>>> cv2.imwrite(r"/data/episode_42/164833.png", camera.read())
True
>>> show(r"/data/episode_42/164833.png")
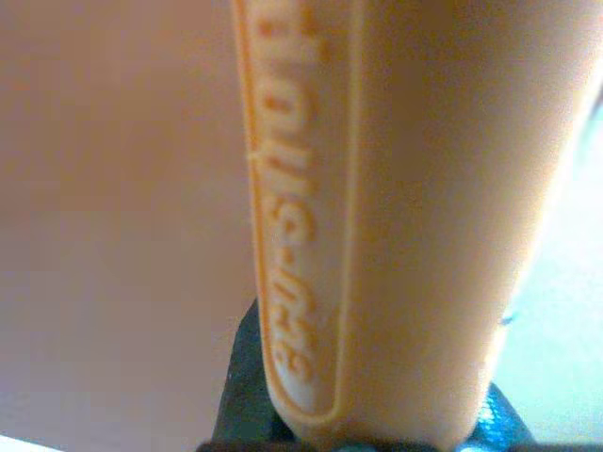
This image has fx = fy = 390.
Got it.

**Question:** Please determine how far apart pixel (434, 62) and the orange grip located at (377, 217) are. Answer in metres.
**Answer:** roughly 0.02 m

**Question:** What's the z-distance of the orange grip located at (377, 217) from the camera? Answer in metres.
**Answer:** roughly 0.05 m

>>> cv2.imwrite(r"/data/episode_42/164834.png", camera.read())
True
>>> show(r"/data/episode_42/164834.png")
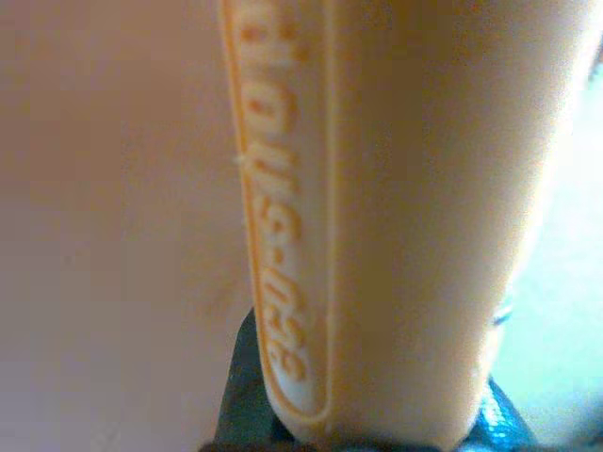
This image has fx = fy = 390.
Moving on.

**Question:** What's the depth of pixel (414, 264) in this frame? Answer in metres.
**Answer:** roughly 0.05 m

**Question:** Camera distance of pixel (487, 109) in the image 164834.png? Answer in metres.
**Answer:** roughly 0.04 m

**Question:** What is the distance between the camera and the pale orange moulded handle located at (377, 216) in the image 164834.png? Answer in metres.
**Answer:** roughly 0.05 m

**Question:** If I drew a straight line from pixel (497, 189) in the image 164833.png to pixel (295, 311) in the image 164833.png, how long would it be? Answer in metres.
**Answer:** roughly 0.03 m

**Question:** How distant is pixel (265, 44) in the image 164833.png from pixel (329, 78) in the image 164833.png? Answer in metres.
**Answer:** roughly 0.01 m

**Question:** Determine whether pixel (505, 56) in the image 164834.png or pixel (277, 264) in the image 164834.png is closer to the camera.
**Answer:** pixel (505, 56) in the image 164834.png

